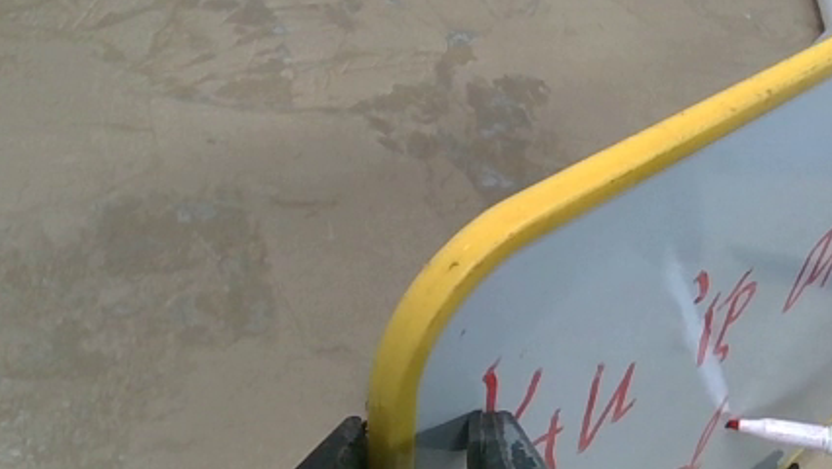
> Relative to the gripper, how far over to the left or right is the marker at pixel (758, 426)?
Roughly 11.0 cm to the right.
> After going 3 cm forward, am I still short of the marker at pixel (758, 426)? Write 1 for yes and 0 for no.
1
